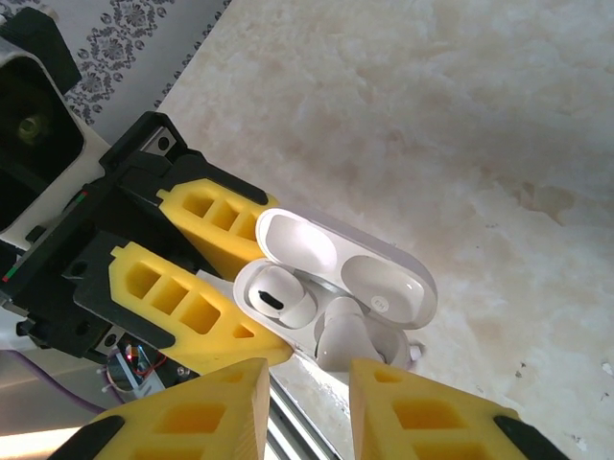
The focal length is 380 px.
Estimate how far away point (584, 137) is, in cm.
29.8
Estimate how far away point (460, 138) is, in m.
0.346
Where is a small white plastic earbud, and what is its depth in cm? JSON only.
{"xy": [275, 294], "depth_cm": 11.4}
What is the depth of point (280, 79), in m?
0.473
